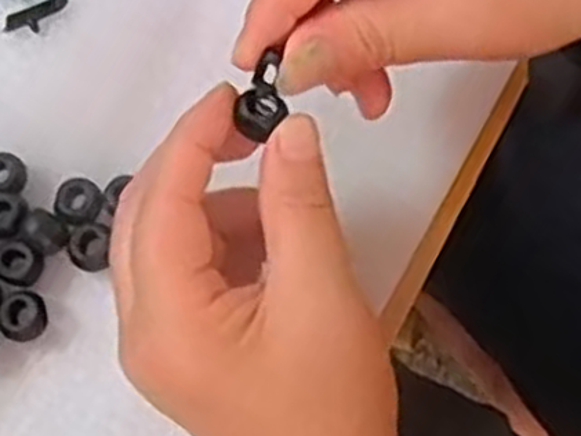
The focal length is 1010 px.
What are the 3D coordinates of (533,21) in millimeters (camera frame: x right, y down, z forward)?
(76, -61, 311)

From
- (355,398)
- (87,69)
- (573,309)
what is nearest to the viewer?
(355,398)

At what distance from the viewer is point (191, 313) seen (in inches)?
11.55

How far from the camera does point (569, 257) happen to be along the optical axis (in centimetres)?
47.2

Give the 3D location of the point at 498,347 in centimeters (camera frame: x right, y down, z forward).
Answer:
(10.7, 6.6, 52.1)

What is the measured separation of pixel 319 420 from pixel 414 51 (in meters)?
0.115

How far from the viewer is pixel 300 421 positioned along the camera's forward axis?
0.992 ft

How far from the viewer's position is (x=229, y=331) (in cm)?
29.5

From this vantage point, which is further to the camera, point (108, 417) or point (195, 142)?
point (108, 417)

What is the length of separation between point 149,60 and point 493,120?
13.8 centimetres

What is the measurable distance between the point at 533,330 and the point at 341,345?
0.735 ft

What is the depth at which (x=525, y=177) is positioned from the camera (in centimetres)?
47.0

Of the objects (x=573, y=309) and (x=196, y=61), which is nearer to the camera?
(x=196, y=61)

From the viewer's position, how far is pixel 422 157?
1.277 feet

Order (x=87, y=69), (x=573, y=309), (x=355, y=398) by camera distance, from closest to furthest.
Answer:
(x=355, y=398), (x=87, y=69), (x=573, y=309)

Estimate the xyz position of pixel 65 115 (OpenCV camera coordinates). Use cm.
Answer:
(-8.8, -4.1, 39.7)

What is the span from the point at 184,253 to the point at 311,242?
0.039m

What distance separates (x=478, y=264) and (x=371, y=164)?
0.144m

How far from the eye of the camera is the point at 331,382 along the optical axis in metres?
0.304

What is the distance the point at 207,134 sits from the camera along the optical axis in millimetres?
314

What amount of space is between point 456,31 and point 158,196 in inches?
4.11

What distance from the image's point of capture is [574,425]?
19.75 inches
